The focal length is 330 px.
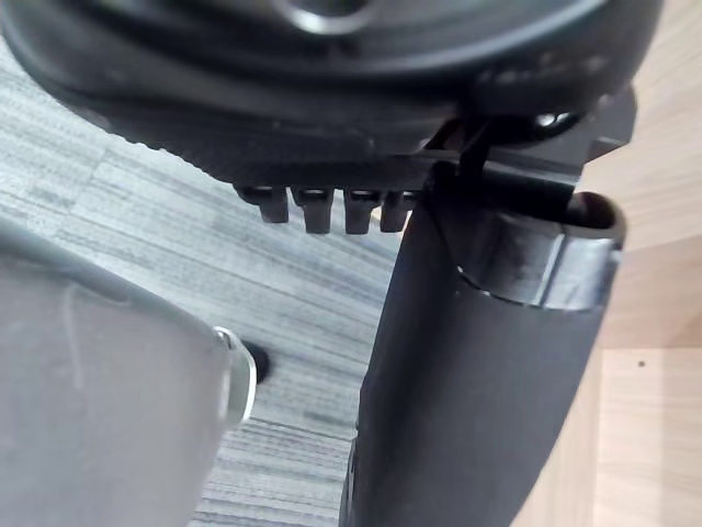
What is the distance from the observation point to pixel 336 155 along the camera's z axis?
60 mm

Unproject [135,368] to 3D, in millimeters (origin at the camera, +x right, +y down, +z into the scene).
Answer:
(-100, 38, 144)

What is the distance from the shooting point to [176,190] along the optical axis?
19.33 inches

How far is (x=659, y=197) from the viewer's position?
31.7cm

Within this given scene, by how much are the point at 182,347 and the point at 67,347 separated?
0.191 ft

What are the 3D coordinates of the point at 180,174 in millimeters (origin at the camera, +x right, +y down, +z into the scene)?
(-278, -163, 498)

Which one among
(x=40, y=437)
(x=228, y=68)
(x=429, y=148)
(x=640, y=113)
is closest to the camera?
(x=228, y=68)

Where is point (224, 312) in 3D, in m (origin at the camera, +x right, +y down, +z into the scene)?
(-0.208, 0.045, 0.488)

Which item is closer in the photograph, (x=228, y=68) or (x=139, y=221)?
(x=228, y=68)

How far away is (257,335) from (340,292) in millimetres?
153

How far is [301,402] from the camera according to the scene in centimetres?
50.9

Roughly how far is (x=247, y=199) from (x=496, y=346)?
100 millimetres

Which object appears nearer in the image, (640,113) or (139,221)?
(640,113)

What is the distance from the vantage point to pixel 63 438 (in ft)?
0.382

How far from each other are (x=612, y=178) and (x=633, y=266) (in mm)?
146

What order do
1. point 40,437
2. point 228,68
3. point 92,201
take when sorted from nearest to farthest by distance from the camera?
point 228,68 → point 40,437 → point 92,201

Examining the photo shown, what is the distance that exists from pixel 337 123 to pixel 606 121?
0.050 metres

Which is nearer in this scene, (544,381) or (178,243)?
(544,381)

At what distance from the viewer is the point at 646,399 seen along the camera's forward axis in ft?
1.993

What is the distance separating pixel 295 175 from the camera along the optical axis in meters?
0.090

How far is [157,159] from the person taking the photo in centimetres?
48.8

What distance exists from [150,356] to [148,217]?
1.313 feet

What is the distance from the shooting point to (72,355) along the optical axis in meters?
0.119
